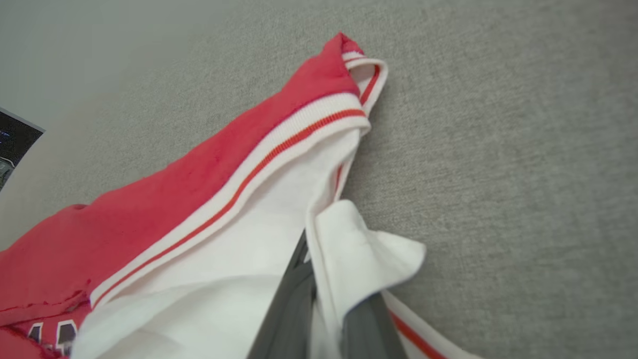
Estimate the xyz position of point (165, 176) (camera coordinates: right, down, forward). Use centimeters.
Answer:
(-7.9, -0.1, 13.7)

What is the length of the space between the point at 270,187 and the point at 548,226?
0.09 meters

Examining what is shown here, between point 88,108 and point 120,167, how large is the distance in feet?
0.69

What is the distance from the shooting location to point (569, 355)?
0.197 ft

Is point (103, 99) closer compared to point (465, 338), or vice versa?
point (465, 338)

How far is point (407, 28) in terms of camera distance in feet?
0.41

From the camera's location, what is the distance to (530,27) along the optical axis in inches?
3.85

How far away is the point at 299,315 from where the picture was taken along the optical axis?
0.06 metres

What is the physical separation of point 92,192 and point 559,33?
0.951 ft

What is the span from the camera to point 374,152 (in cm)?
10.4

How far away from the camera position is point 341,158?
9.5cm

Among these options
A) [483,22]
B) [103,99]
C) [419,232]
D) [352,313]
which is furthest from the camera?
[103,99]

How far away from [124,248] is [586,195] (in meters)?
0.19

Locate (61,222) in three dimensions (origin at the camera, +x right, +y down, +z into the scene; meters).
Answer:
(-0.155, 0.026, 0.156)

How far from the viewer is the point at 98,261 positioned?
0.467ft

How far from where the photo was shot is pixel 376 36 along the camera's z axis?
13.2 centimetres

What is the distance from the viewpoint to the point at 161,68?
0.26 meters

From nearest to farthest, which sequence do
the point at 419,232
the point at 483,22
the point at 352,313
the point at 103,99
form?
the point at 352,313, the point at 419,232, the point at 483,22, the point at 103,99

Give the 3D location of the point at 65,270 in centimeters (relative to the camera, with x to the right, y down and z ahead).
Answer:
(-14.8, 5.3, 15.0)

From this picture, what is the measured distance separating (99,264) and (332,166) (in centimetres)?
14.1

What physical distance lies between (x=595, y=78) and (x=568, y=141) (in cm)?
2.6

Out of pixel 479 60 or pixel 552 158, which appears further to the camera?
pixel 479 60

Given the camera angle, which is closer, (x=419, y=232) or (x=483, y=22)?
(x=419, y=232)
